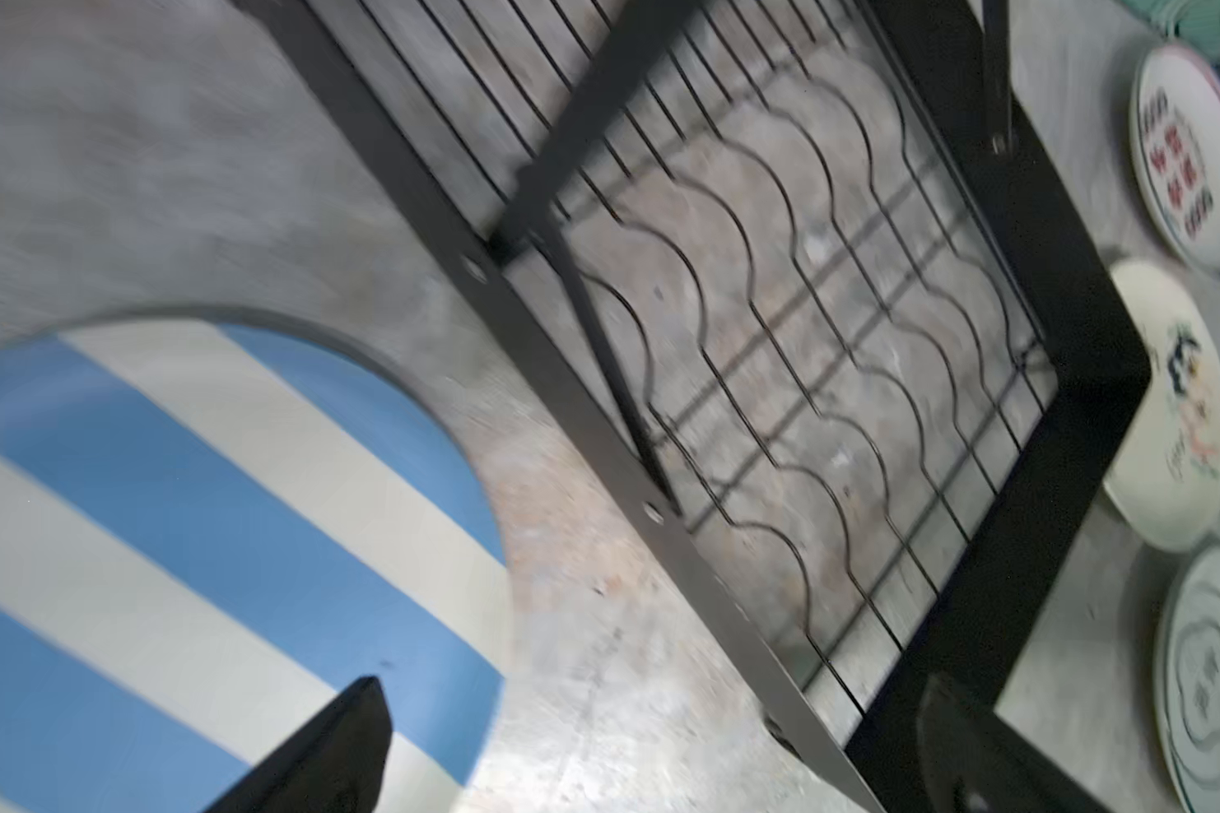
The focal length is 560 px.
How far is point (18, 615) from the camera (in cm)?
16.4
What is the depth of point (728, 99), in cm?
28.5
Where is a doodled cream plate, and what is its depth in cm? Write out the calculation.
Pixel: (1166, 480)
Endpoints: (1165, 549), (1173, 278)
Size in the image = √((1173 − 1165)² + (549 − 278)²) = 271 px
Actual size ≈ 20.0 cm
Depth = focal length × actual size ÷ size in the image = 560 × 20.0 ÷ 271 = 41.3 cm
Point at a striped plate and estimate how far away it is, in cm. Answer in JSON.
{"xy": [183, 528], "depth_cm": 18.1}
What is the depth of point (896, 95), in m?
0.340
